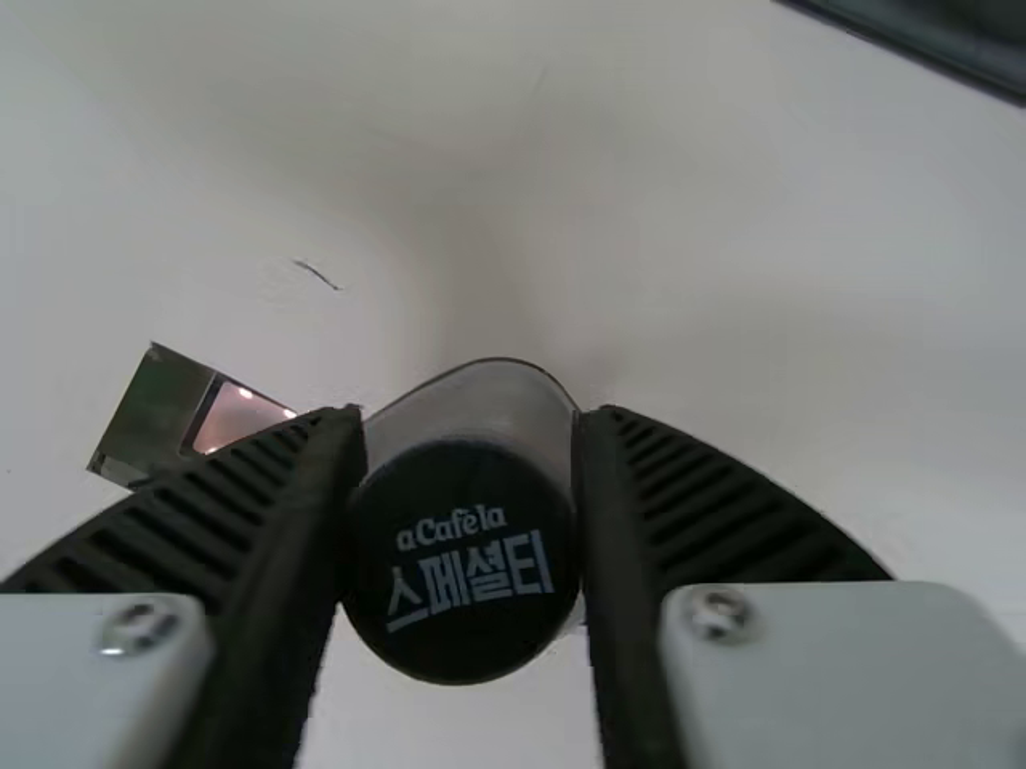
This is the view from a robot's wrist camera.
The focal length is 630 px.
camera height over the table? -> 26.1 cm
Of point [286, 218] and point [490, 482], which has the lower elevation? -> point [286, 218]
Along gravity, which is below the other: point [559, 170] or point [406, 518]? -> point [559, 170]
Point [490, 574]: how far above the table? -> 16.3 cm
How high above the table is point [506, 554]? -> 16.3 cm
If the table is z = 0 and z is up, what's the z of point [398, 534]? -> 16.2 cm
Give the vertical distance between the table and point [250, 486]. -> 16.9 cm
